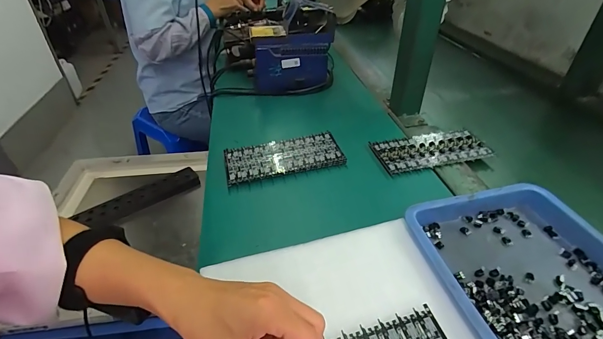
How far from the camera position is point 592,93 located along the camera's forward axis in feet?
1.925

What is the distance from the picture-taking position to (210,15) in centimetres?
94.2

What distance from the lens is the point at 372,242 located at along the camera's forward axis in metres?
0.322

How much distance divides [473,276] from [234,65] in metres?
0.609

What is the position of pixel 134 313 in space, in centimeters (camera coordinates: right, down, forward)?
(-15.5, 13.4, 29.9)

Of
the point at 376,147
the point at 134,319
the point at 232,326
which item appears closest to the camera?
the point at 232,326

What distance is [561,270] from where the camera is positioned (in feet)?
0.999

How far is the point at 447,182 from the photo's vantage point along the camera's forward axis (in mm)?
421

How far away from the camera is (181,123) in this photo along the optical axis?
1047mm

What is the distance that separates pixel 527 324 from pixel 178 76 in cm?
102.6

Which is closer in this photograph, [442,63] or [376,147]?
[376,147]

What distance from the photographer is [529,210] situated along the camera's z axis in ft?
1.190

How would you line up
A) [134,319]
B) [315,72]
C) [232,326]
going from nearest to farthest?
[232,326], [134,319], [315,72]

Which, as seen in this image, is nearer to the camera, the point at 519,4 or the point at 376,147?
the point at 376,147

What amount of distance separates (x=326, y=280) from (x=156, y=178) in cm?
58.4

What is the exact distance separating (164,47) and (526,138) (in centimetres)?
86.8

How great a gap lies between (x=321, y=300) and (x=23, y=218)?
9.21 inches

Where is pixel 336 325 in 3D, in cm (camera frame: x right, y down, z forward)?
(2.9, 12.6, 26.0)

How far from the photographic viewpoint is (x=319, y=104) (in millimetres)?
607

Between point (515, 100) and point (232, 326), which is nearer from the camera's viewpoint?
point (232, 326)

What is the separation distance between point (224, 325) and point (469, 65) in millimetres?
904

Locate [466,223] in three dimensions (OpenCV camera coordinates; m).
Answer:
(0.183, 0.060, 0.356)

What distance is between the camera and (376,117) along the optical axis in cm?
56.1
